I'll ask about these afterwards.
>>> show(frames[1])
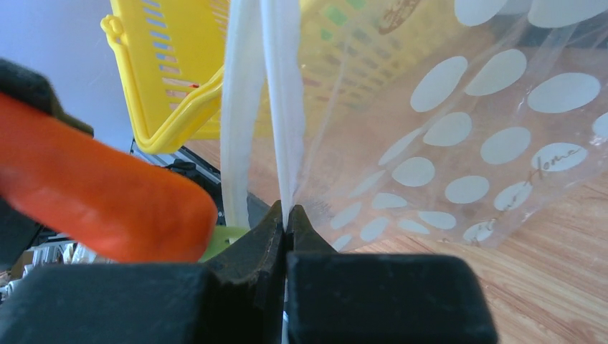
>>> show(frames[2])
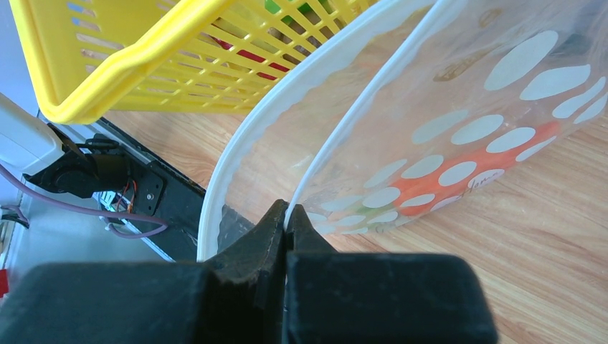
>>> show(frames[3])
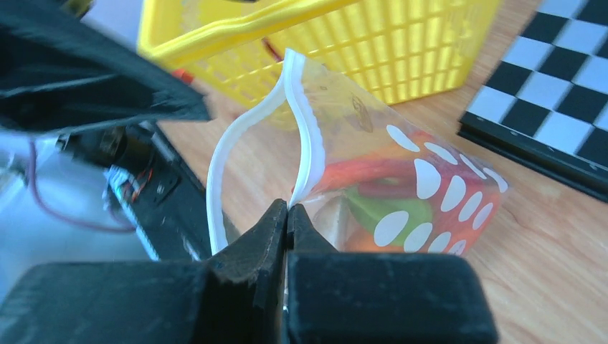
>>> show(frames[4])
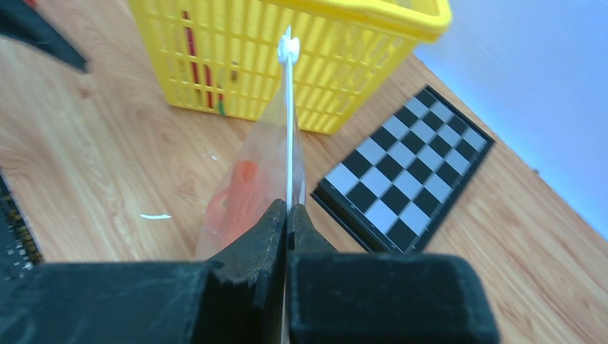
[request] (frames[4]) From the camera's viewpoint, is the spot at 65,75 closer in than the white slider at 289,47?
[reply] nope
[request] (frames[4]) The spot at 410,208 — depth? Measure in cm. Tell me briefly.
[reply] About 41.9 centimeters.
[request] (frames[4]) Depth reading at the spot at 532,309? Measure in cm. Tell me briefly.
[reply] Roughly 43.6 centimeters from the viewpoint.
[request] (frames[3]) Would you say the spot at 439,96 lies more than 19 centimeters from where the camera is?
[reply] yep
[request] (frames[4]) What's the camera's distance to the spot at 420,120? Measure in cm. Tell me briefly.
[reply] Somewhere near 50.7 centimeters.
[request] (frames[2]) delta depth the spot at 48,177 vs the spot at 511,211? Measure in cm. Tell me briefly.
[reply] By about 10.5 centimeters.
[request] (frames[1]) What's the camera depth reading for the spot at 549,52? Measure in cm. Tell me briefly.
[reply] 28.1 centimeters.
